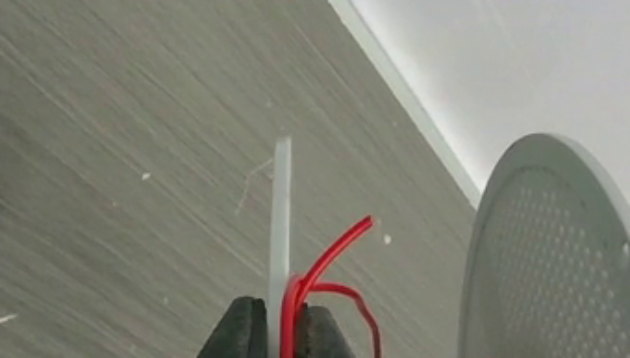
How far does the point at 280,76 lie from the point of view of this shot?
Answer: The depth is 57.1 cm.
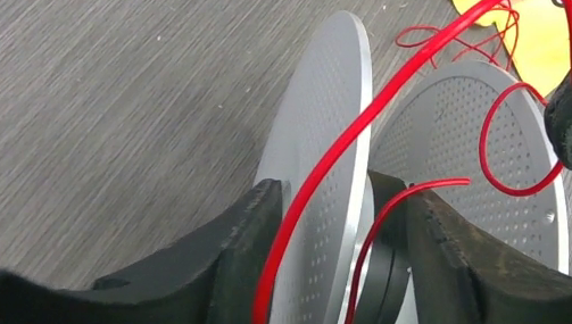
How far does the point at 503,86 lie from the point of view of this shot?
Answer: The depth is 17.6 cm.
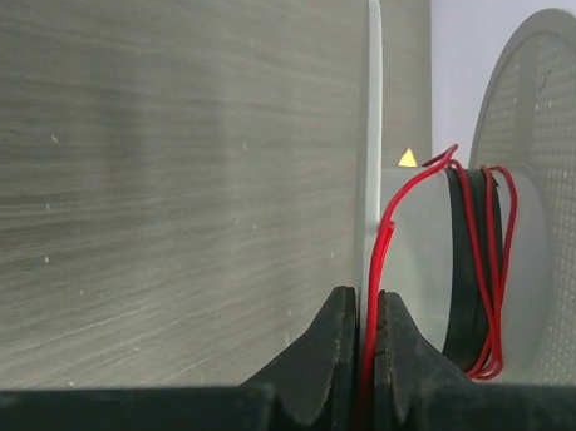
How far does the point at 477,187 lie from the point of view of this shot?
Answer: The depth is 20.6 cm.
